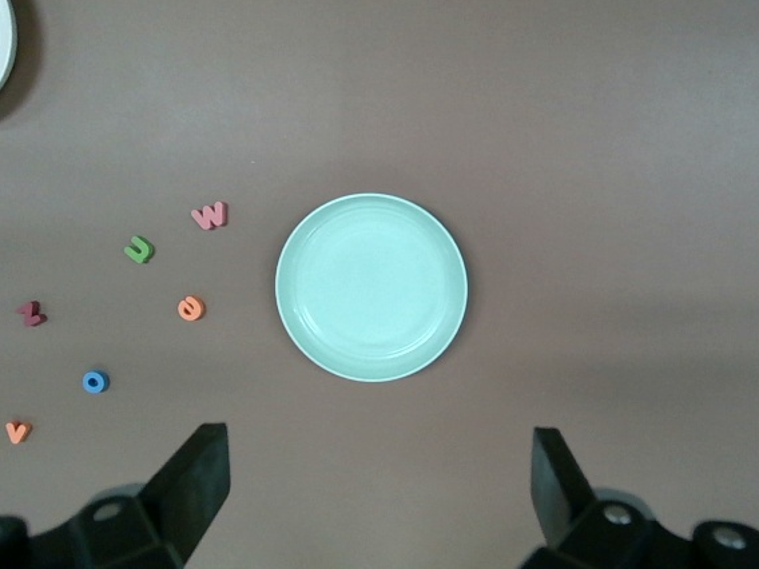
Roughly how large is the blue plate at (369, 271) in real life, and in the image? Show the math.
Real size ~ 19.9 cm
Edges: (275, 287), (467, 287)
Size in pixels = 467 - 275 = 192 px
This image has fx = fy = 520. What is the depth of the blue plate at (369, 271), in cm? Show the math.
Distance from the camera = focal length * real size / size in pixels = 520 * 19.9 / 192 = 53.9 cm
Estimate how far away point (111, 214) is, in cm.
56.2
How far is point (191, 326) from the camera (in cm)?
57.4
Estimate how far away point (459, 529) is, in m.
0.591
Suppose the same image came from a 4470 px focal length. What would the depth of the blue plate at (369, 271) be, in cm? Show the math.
Distance from the camera = focal length * real size / size in pixels = 4470 * 19.9 / 192 = 463.3 cm
